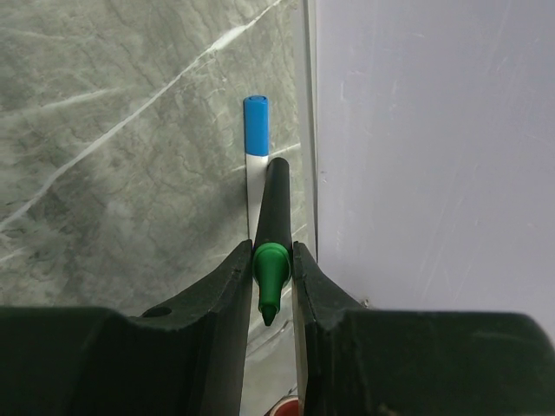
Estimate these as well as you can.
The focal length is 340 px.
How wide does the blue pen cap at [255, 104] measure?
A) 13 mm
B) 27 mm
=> A
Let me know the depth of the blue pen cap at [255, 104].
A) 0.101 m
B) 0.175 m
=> B
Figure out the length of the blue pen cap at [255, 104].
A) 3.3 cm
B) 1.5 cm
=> A
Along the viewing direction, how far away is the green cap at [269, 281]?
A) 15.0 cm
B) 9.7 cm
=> B
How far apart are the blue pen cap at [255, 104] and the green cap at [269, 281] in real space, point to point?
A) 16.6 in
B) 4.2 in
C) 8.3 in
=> B
